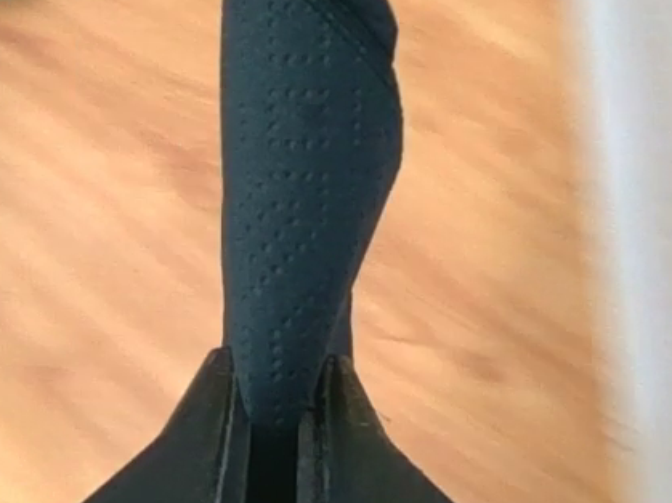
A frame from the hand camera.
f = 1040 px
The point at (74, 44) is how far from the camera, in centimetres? 45.9
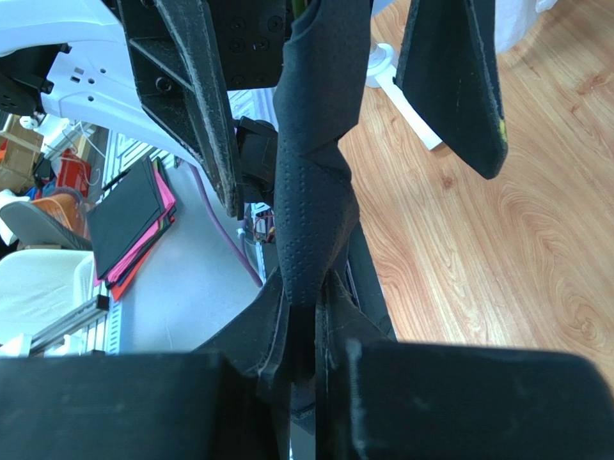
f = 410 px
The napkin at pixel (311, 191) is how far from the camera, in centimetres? 10.4
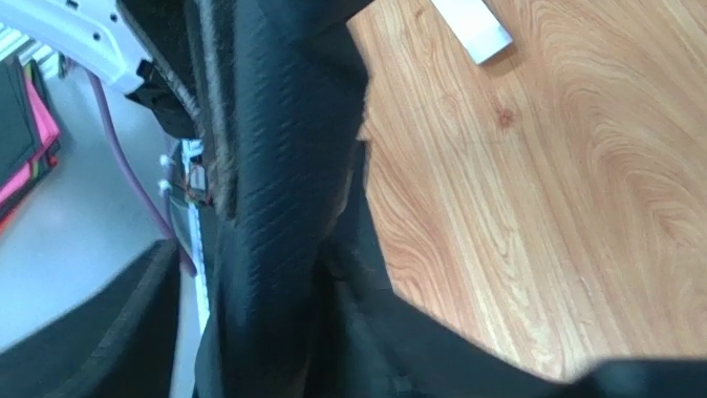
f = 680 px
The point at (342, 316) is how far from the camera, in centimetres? 10.8
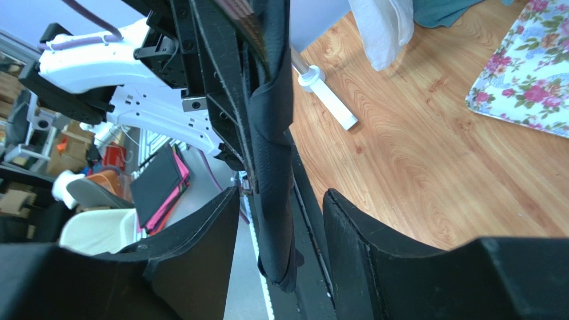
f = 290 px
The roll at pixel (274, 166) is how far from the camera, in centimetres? 14.9
